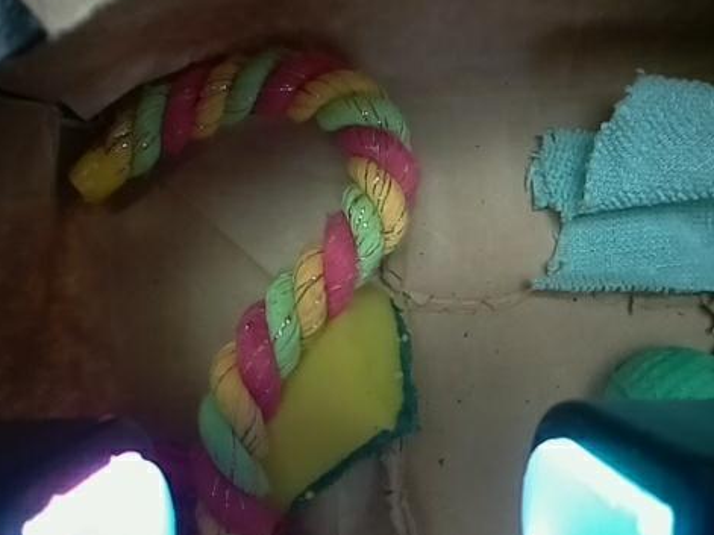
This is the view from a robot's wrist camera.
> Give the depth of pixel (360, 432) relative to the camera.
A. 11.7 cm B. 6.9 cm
A
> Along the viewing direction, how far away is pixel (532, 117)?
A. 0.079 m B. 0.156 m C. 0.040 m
B
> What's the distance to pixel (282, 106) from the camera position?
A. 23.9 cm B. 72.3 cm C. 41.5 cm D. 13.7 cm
D
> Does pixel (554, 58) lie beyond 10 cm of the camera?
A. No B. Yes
B
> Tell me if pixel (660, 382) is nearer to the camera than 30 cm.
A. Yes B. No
A
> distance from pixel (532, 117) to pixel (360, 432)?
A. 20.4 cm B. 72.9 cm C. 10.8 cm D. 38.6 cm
C
